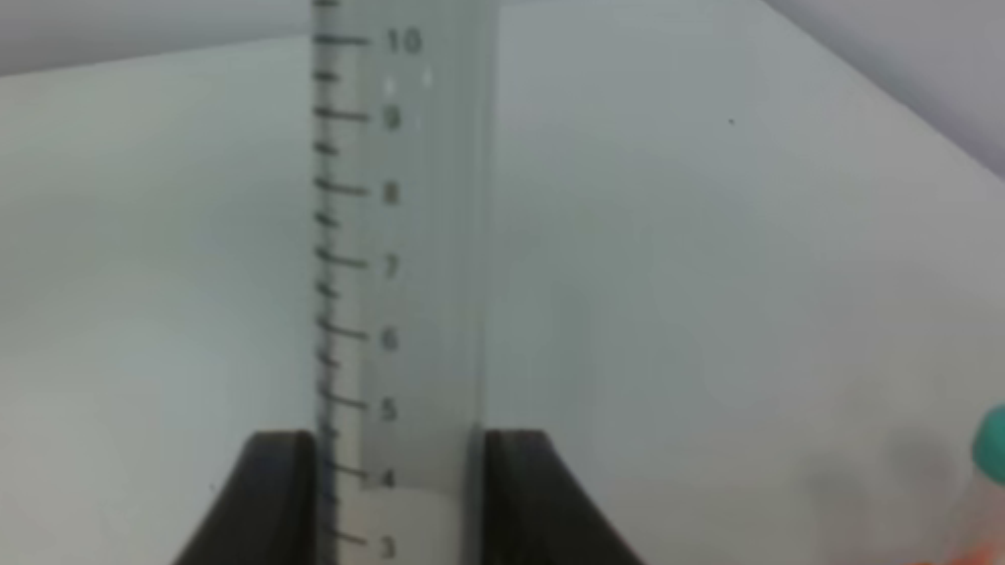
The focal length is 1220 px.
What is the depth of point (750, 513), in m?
0.421
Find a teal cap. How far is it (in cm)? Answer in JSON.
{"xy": [989, 444], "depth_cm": 37.0}
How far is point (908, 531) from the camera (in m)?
0.101
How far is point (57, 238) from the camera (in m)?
0.543
